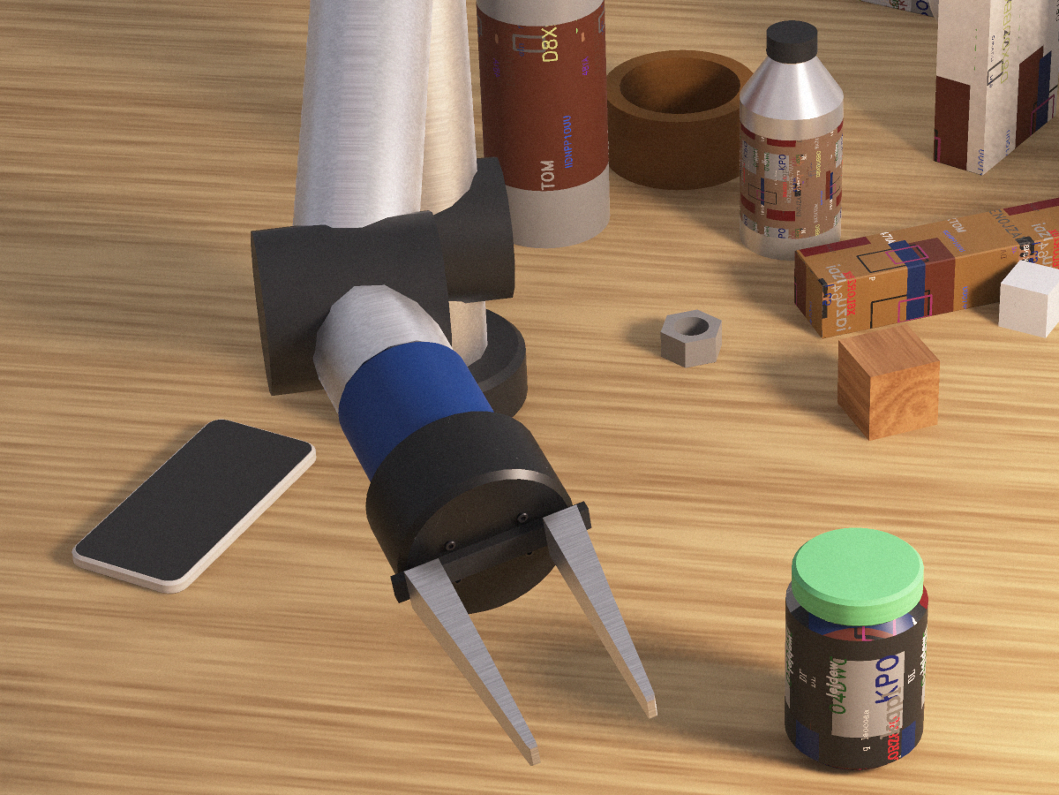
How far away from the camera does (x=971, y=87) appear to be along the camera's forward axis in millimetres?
1996

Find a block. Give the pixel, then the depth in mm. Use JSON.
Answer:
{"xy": [1030, 299], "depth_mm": 1854}

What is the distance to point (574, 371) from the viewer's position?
72.89 inches

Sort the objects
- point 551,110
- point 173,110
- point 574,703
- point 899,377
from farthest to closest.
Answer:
point 173,110, point 551,110, point 899,377, point 574,703

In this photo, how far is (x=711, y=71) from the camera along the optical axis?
6.781 ft

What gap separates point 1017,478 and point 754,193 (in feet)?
0.920

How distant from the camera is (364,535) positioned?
1723 mm

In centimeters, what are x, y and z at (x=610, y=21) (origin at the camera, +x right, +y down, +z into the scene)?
(5.5, -25.8, 222.2)

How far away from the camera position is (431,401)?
1.433 m

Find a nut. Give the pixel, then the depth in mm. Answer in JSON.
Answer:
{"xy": [691, 338], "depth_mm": 1844}

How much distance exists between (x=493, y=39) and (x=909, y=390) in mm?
336

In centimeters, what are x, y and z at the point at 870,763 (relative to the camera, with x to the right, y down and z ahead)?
(16.2, 17.4, 153.7)

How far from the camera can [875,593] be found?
4.902 ft

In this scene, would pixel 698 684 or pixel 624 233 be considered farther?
pixel 624 233

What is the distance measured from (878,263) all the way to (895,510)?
198 mm

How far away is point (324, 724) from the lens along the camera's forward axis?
1.590 meters

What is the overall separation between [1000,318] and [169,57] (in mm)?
640

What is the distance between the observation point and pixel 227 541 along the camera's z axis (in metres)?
1.714

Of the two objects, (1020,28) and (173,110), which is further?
(173,110)
